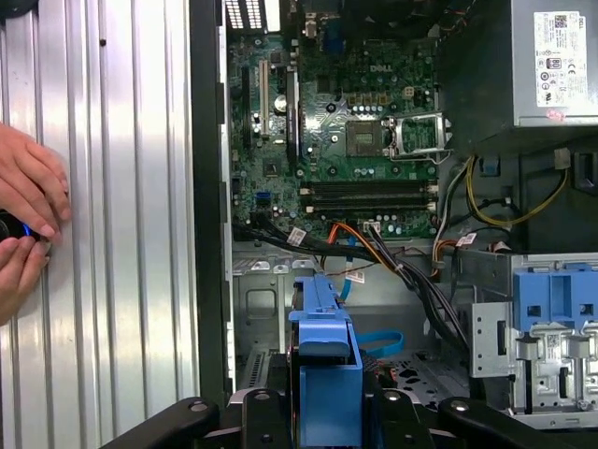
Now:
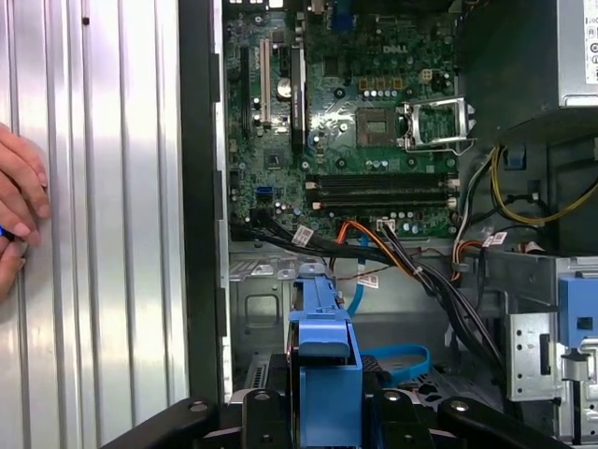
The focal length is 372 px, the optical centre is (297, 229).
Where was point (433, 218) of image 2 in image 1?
[415, 220]
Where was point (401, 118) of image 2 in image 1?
[386, 130]
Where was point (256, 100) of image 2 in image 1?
[256, 115]
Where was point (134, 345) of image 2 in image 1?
[146, 335]
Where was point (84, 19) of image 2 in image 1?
[101, 40]
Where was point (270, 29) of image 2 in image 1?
[268, 51]
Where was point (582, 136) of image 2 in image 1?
[546, 147]
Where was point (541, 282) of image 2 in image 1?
[501, 277]
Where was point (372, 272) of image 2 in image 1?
[358, 269]
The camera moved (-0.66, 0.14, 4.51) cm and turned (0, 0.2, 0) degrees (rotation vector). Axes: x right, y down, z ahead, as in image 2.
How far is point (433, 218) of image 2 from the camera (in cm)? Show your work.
Match in image 1: (415, 220)
Lens distortion: small
With the camera's turn undone = (415, 220) rotated by (0, -0.2, 0) degrees = (414, 220)
Parallax in x = 414 - 433 = -19 px
Pixels from centre = 414 - 297 = 117 px
Depth = (focal length * move right - pixels from centre * move ahead) / parallax = (372 * (-0.66) - 117 * 4.51) / (-19) = (-245.52 - 527.67) / (-19) = -773.19 / (-19) = 40.7 cm
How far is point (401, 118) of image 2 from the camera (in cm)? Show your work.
Match in image 1: (386, 130)
Lens distortion: small
With the camera's turn undone = (386, 130) rotated by (0, -0.2, 0) degrees = (385, 130)
Parallax in x = 385 - 401 = -16 px
Pixels from centre = 385 - 297 = 88 px
Depth = (focal length * move right - pixels from centre * move ahead) / parallax = (372 * (-0.66) - 88 * 4.51) / (-16) = (-245.52 - 396.88) / (-16) = -642.4 / (-16) = 40.1 cm
